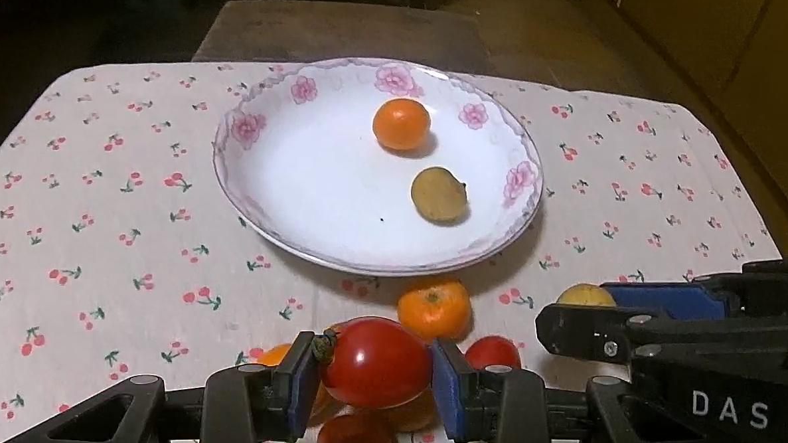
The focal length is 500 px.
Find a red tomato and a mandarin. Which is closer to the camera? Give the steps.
Red tomato: pixel (376, 361), depth ≈ 13.8 cm
Mandarin: pixel (433, 308), depth ≈ 22.1 cm
Depths: 13.8 < 22.1
Answer: red tomato
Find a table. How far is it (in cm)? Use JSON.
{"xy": [67, 210], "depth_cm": 25.5}
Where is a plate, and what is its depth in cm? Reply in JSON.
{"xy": [259, 157], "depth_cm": 28.4}
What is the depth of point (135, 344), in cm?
21.0
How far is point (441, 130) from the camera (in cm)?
32.5
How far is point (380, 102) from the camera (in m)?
0.335
